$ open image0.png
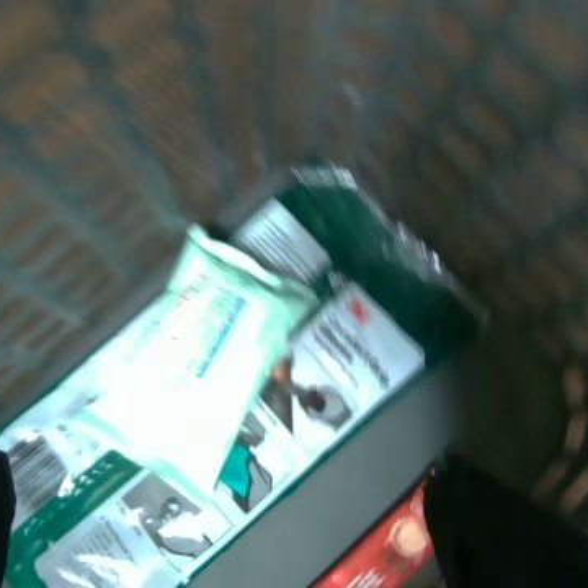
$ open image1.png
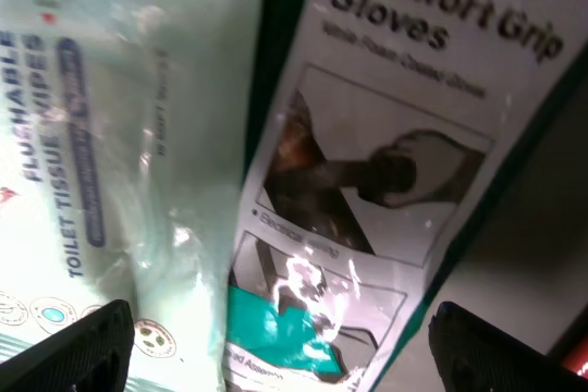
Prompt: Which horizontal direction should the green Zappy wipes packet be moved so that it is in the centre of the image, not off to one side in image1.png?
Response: right

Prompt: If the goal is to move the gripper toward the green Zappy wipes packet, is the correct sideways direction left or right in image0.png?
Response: left

